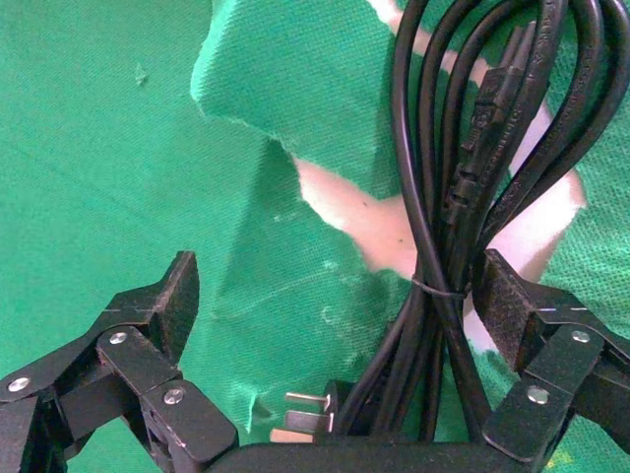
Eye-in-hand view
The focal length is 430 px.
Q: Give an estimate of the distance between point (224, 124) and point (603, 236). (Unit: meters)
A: Estimated: 0.152 meters.
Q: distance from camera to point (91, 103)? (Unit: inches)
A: Looks like 8.5 inches.
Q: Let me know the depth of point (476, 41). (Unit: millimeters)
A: Around 136 millimeters.
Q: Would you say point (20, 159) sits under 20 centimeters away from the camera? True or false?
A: False.
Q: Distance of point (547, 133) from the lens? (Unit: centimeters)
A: The camera is 12.9 centimeters from point (547, 133).
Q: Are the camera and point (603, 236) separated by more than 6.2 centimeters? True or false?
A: True.
